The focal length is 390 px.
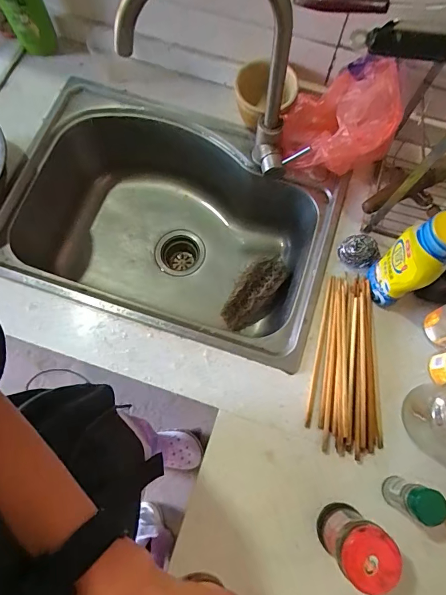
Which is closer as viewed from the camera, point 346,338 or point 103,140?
point 346,338

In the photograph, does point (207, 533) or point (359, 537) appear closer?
point (359, 537)

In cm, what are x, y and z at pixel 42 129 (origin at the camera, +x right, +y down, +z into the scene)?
(-35.5, -33.0, 77.5)

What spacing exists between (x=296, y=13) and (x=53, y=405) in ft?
1.920

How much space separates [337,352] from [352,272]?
140 mm

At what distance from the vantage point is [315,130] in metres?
0.715

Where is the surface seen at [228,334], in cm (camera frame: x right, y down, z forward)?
(1.0, 6.2, 65.6)

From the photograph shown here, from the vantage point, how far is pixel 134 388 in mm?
1328

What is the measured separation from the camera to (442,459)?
580 mm

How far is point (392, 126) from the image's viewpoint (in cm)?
54.6

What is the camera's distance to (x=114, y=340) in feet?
2.110

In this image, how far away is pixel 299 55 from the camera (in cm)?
60.7

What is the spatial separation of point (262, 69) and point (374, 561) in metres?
0.741

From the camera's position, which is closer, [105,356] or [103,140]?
[105,356]

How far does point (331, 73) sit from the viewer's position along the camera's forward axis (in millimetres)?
676

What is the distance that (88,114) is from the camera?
2.575ft

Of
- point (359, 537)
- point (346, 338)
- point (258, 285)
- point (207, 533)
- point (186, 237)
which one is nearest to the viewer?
point (359, 537)

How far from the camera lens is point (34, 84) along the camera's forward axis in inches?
32.04

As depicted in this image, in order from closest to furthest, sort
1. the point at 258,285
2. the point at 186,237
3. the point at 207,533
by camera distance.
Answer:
the point at 207,533, the point at 258,285, the point at 186,237

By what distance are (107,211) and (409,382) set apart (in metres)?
0.732

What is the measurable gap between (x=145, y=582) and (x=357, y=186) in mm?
657

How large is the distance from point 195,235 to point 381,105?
0.466m

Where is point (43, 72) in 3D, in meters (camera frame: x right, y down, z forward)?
(-0.366, -0.460, 0.801)
